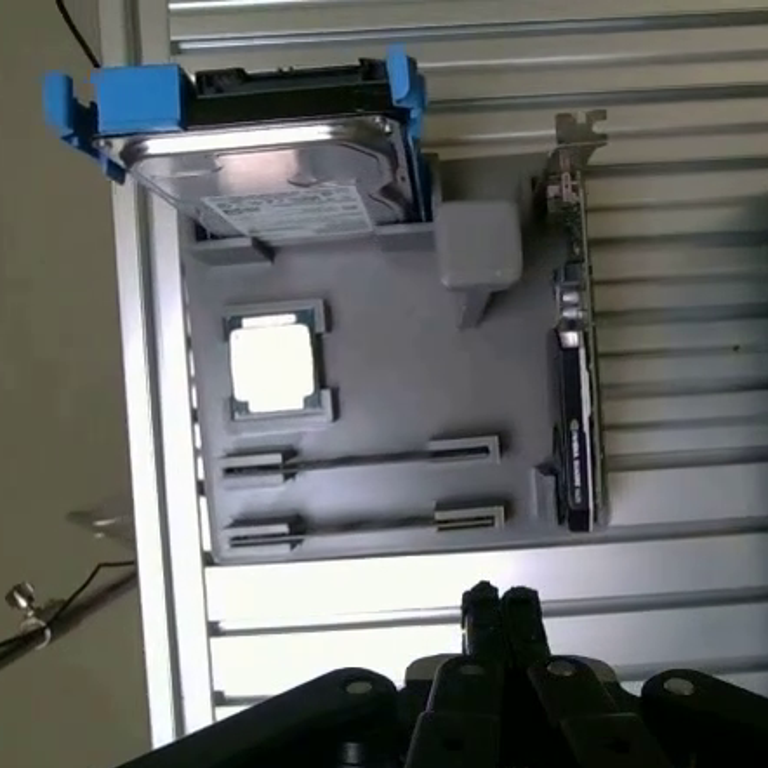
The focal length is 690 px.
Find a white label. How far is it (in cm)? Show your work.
Location: (322, 209)
Opposite edges: (226, 221), (365, 207)
Span in pixels = √((365 - 226)² + (221 - 207)²) = 140 px
Real span ≈ 6.1 cm
Depth = focal length × real span / span in pixels = 690 × 6.1 / 140 = 30.1 cm
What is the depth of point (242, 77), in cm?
21.6
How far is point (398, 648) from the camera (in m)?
0.377
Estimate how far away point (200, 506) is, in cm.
37.7
